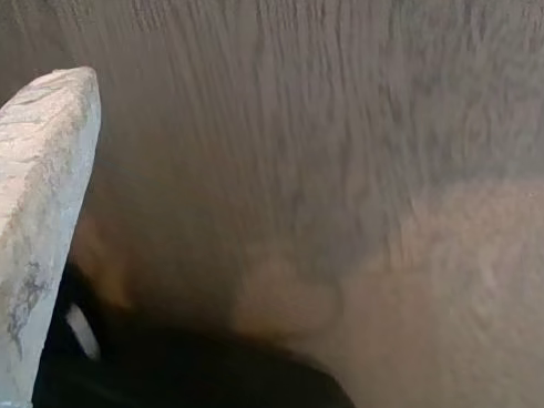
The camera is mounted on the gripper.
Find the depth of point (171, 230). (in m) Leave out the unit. 0.641
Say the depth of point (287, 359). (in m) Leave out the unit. 0.700
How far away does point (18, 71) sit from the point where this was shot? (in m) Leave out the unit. 0.583
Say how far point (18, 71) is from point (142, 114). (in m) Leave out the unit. 0.106
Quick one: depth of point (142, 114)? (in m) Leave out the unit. 0.586
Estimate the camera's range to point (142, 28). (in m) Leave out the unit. 0.550
